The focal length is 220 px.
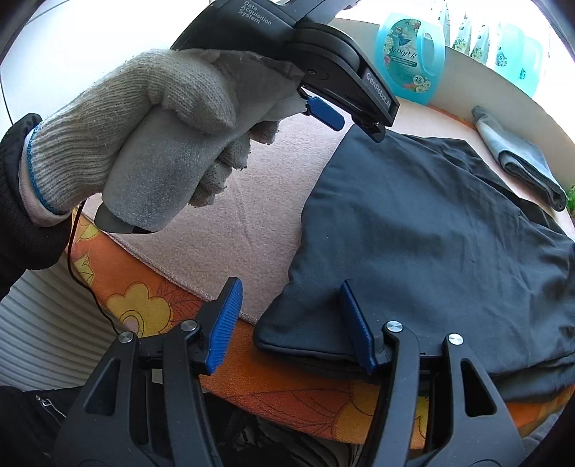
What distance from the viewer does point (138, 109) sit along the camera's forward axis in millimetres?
72

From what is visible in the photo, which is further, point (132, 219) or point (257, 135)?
point (257, 135)

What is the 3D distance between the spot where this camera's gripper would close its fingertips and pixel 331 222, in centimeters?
5.4

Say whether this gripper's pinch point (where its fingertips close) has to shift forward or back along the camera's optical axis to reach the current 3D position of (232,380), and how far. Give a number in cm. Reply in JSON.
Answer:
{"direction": "back", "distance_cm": 2.8}

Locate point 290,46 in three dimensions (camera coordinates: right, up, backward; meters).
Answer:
(0.001, 0.079, -0.073)

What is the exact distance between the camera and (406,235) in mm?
149

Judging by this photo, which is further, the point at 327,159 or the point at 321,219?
the point at 327,159

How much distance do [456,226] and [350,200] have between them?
0.340ft

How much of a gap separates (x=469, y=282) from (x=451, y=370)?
0.118 meters

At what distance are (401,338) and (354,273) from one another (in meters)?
0.067

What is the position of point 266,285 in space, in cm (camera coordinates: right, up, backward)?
(-1.4, -3.7, -13.8)

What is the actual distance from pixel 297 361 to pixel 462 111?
0.671 metres

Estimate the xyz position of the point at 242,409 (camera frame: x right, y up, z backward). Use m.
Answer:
(-0.027, -0.105, -0.094)

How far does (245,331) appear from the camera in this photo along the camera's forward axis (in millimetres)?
121

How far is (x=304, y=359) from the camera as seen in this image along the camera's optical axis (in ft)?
0.345

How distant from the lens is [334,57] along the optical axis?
7.6 cm

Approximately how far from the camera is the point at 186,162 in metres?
0.094

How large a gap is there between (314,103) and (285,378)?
0.218 metres

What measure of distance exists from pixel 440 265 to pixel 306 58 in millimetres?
161

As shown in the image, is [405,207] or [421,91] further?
[421,91]

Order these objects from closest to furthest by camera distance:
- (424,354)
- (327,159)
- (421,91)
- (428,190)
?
(424,354)
(428,190)
(327,159)
(421,91)

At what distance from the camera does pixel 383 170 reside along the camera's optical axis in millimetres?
194

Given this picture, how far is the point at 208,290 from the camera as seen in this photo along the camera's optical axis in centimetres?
13.6

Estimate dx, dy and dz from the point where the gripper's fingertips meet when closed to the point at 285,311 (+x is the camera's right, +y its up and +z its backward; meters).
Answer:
(-0.003, -0.009, 0.014)

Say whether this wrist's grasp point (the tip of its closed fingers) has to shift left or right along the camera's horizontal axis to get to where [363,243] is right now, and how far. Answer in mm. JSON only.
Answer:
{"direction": "right", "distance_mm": 50}

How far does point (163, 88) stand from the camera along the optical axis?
0.068 metres

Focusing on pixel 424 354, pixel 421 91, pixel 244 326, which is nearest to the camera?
pixel 424 354
